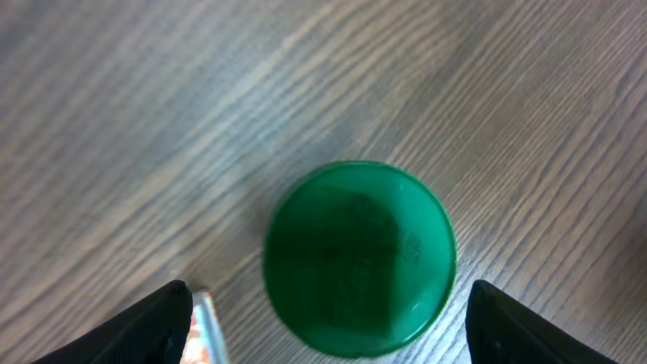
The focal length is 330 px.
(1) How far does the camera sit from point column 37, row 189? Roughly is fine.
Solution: 0.17 m
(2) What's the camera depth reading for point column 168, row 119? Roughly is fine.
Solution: 0.18 m
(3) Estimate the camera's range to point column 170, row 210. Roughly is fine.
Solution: 0.18 m
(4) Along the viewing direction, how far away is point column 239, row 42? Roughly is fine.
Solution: 0.18 m
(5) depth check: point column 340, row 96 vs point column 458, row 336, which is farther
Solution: Point column 340, row 96
